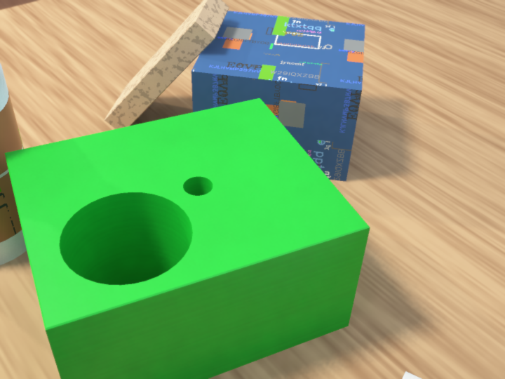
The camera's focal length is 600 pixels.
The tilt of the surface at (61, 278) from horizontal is 0 deg.
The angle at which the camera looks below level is 40 deg.
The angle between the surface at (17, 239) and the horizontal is 90 deg.
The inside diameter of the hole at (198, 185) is 0.013 m.
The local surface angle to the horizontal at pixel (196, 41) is 90 deg.
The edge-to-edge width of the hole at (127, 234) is 0.053 m.
